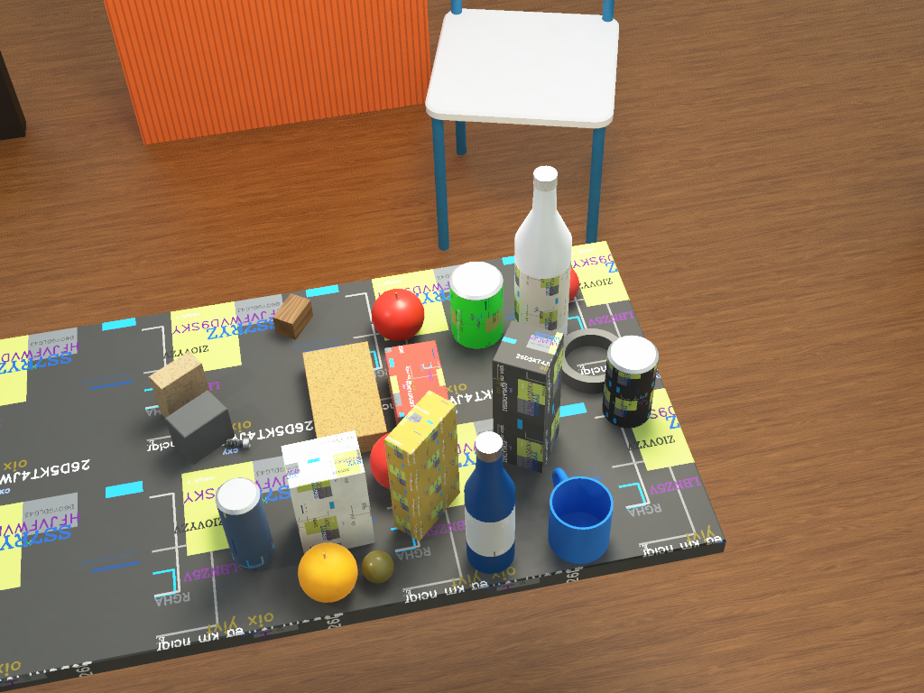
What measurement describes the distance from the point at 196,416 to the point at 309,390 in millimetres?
156

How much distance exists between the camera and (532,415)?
156.3 cm

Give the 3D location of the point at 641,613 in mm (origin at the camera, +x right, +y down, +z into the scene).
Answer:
(366, 544, 2564)

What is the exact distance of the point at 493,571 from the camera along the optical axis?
5.075ft

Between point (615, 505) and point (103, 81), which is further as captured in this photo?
point (103, 81)

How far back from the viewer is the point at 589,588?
2603 mm

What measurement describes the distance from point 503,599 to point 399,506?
3.614 feet

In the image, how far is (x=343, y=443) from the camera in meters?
1.496

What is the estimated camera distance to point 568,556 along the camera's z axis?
1.550 metres

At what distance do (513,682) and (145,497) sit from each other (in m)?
1.083

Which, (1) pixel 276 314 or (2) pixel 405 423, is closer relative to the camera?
(2) pixel 405 423

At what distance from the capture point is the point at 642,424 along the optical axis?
1.690m

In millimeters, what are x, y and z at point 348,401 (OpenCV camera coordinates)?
(-152, 75, 1688)

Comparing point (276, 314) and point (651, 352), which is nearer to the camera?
point (651, 352)

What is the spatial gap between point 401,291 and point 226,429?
313 mm

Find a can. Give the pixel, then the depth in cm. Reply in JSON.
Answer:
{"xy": [630, 381], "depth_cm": 161.3}

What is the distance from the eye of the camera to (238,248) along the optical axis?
3.291 meters

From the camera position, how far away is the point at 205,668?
2508 mm
